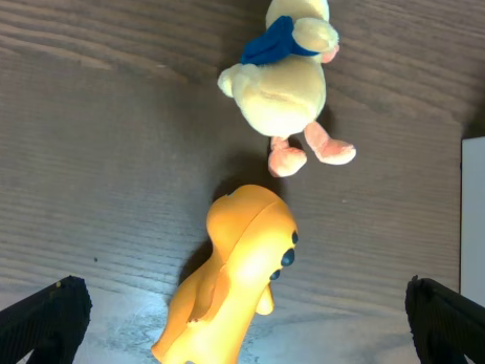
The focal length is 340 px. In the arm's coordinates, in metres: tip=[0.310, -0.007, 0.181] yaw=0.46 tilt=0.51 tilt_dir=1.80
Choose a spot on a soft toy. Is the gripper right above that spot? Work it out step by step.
Soft toy: pixel (276, 82)
Going straight down, the gripper lands at: (216, 231)
Error right in the image ≈ 0.038 m
Error up in the image ≈ 0.103 m
Image right, in the arm's axes = (cos(yaw), sin(yaw)) = (cos(0.46), sin(0.46)) = (0.896, 0.444)
Image up, in the arm's axes = (-sin(yaw), cos(yaw)) = (-0.444, 0.896)
Move = error right × image right + error up × image up = 0.038 × (0.896, 0.444) + 0.103 × (-0.444, 0.896) = (-0.012, 0.109) m
Goal = tip + move = (0.310, -0.007) + (-0.012, 0.109) = (0.298, 0.102) m
Length of the move = √((-0.012)² + 0.109²) = 0.110 m
Lined up (within 0.02 m)? 0.110 ≥ 0.02, so no
